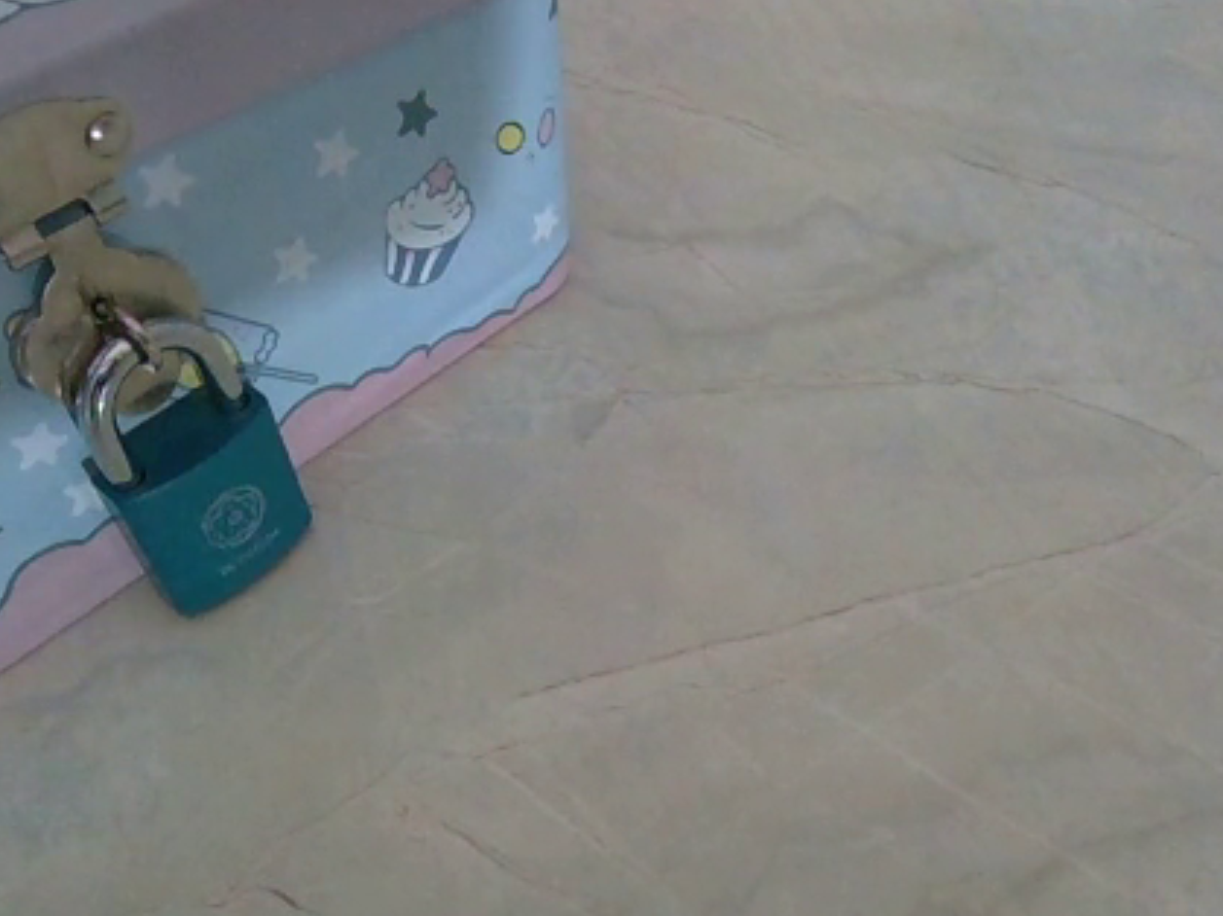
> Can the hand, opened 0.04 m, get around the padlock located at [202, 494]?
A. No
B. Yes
B.
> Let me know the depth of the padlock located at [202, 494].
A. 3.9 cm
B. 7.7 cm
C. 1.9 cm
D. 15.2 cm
D.
